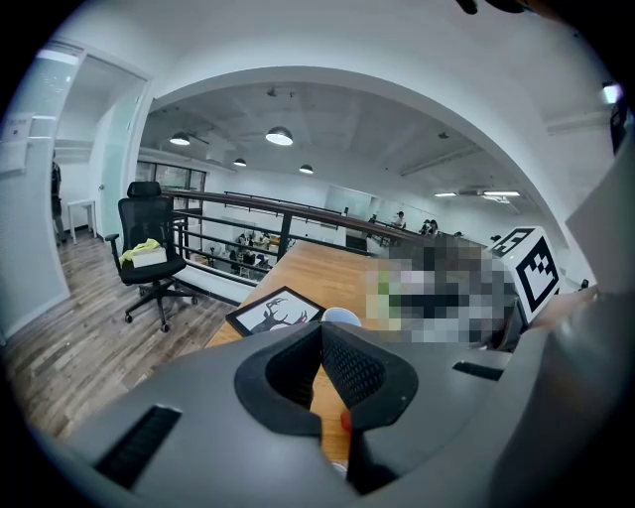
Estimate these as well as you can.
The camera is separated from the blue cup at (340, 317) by 0.30 m.
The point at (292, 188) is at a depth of 6.24 m.
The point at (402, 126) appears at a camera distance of 3.01 m.
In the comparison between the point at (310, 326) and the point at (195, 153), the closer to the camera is the point at (310, 326).
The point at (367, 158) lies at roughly 5.45 m from the camera.
